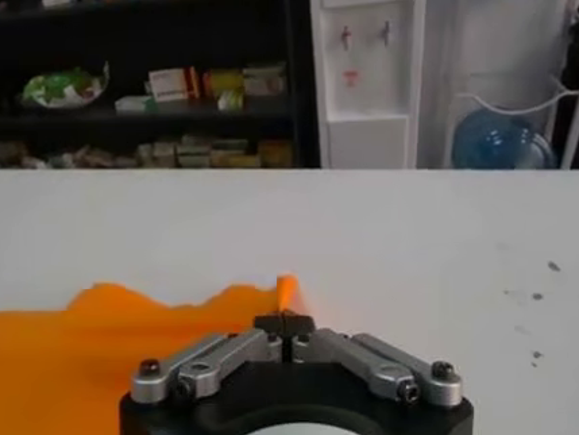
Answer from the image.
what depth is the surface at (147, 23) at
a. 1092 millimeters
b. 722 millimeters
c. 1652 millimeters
c.
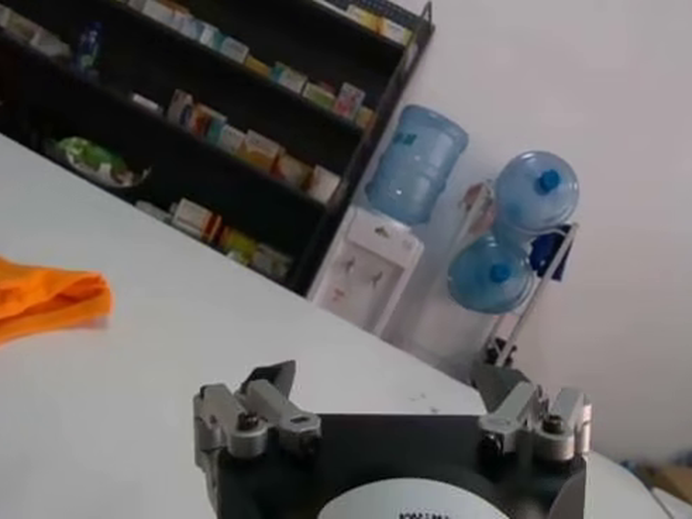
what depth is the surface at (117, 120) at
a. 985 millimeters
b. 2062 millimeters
b.
